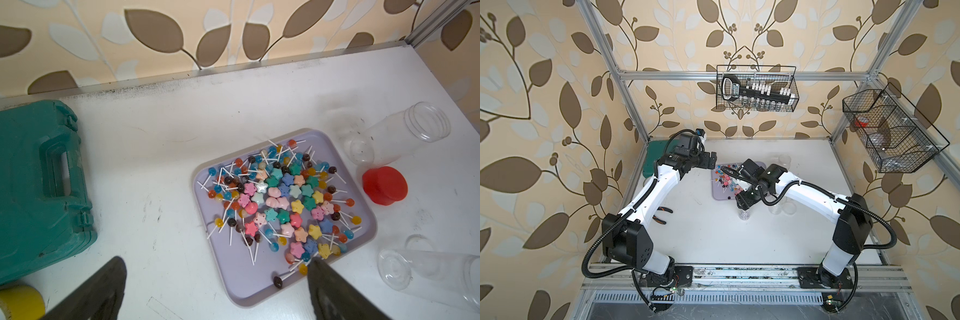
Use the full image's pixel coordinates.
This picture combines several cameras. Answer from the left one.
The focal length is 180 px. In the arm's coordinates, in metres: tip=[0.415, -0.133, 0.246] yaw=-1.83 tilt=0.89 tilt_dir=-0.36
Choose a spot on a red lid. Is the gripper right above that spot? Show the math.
Red lid: pixel (384, 184)
Spot straight below the gripper: (200, 255)
Offset right in the image ≈ 0.352 m
Offset up in the image ≈ 0.114 m
Image right, in the arm's axes = (cos(yaw), sin(yaw)) = (cos(-1.83), sin(-1.83)) = (-0.256, -0.967)
Image up, in the arm's axes = (-sin(yaw), cos(yaw)) = (0.967, -0.256)
Move = offset right × image right + offset up × image up = 0.352 × (-0.256, -0.967) + 0.114 × (0.967, -0.256) = (0.020, -0.370) m
Goal = tip + move = (0.415, -0.133) + (0.020, -0.370) = (0.435, -0.503) m
Length of the move = √(0.020² + (-0.370)²) = 0.371 m
Lined up (within 0.02 m)? 0.371 ≥ 0.02, so no
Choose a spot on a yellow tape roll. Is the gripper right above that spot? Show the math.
Yellow tape roll: pixel (18, 301)
Spot straight below the gripper: (200, 255)
Offset right in the image ≈ -0.234 m
Offset up in the image ≈ -0.049 m
Image right, in the arm's axes = (cos(yaw), sin(yaw)) = (cos(-1.83), sin(-1.83)) = (-0.256, -0.967)
Image up, in the arm's axes = (-sin(yaw), cos(yaw)) = (0.967, -0.256)
Move = offset right × image right + offset up × image up = -0.234 × (-0.256, -0.967) + (-0.049) × (0.967, -0.256) = (0.013, 0.239) m
Goal = tip + move = (0.415, -0.133) + (0.013, 0.239) = (0.428, 0.106) m
Length of the move = √(0.013² + 0.239²) = 0.239 m
Lined up (within 0.02 m)? 0.239 ≥ 0.02, so no
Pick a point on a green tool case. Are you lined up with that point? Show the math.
Green tool case: pixel (13, 184)
Spot straight below the gripper: (200, 255)
Offset right in the image ≈ -0.272 m
Offset up in the image ≈ 0.088 m
Image right, in the arm's axes = (cos(yaw), sin(yaw)) = (cos(-1.83), sin(-1.83)) = (-0.256, -0.967)
Image up, in the arm's axes = (-sin(yaw), cos(yaw)) = (0.967, -0.256)
Move = offset right × image right + offset up × image up = -0.272 × (-0.256, -0.967) + 0.088 × (0.967, -0.256) = (0.155, 0.240) m
Goal = tip + move = (0.415, -0.133) + (0.155, 0.240) = (0.570, 0.107) m
Length of the move = √(0.155² + 0.240²) = 0.286 m
Lined up (within 0.02 m)? 0.286 ≥ 0.02, so no
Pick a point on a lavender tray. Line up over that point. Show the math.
Lavender tray: pixel (240, 296)
Spot straight below the gripper: (200, 255)
Offset right in the image ≈ 0.066 m
Offset up in the image ≈ -0.056 m
Image right, in the arm's axes = (cos(yaw), sin(yaw)) = (cos(-1.83), sin(-1.83)) = (-0.256, -0.967)
Image up, in the arm's axes = (-sin(yaw), cos(yaw)) = (0.967, -0.256)
Move = offset right × image right + offset up × image up = 0.066 × (-0.256, -0.967) + (-0.056) × (0.967, -0.256) = (-0.071, -0.049) m
Goal = tip + move = (0.415, -0.133) + (-0.071, -0.049) = (0.344, -0.182) m
Length of the move = √((-0.071)² + (-0.049)²) = 0.086 m
Lined up before the move (within 0.02 m)? 0.086 ≥ 0.02, so no
